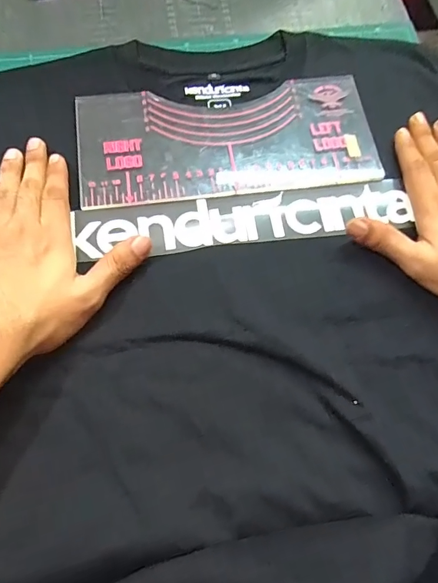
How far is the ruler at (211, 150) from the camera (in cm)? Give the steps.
Opposite edges: (76, 152), (369, 127)
Real span ≈ 25.9 cm
Span in pixels = √((369 − 76)² + (152 − 127)²) = 294 px
Focal length ≈ 420 px
Depth = focal length × real span ÷ span in pixels = 420 × 25.9 ÷ 294 = 37.0 cm
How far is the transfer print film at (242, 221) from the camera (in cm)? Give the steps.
Opposite edges: (73, 238), (409, 204)
Real span ≈ 27.9 cm
Span in pixels = √((409 − 73)² + (238 − 204)²) = 338 px
Depth = focal length × real span ÷ span in pixels = 420 × 27.9 ÷ 338 = 34.7 cm
